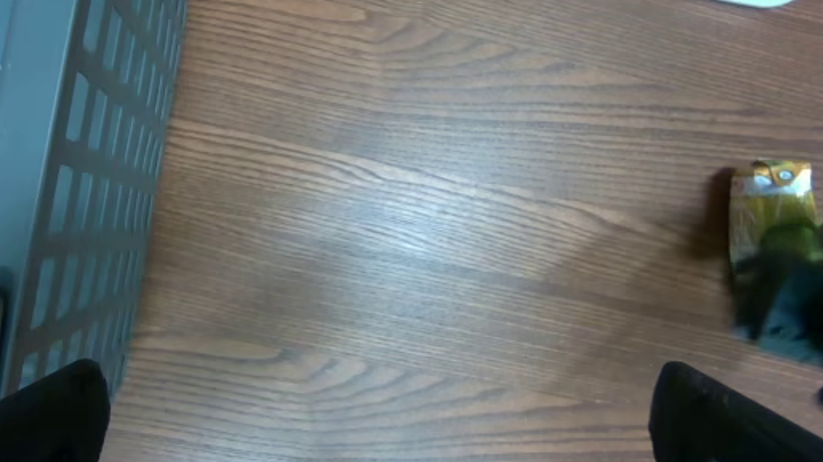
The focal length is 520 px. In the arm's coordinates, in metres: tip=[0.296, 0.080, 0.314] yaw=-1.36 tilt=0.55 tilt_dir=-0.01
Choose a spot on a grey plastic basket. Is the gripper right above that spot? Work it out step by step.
Grey plastic basket: at (23, 10)
Going straight down, the gripper lands at: (319, 280)
Offset right in the image ~ -0.106 m
Offset up in the image ~ 0.105 m
Image right, in the arm's axes = (cos(yaw), sin(yaw)) = (cos(-1.36), sin(-1.36)) = (0.209, -0.978)
Image up, in the arm's axes = (-sin(yaw), cos(yaw)) = (0.978, 0.209)
Move = offset right * image right + offset up * image up = -0.106 * (0.209, -0.978) + 0.105 * (0.978, 0.209) = (0.081, 0.126) m
Target = tip + move = (0.296, 0.080) + (0.081, 0.126) = (0.377, 0.206) m
Length of the move = sqrt(0.081**2 + 0.126**2) = 0.150 m
Lined up (within 0.02 m)? 0.150 >= 0.02, so no
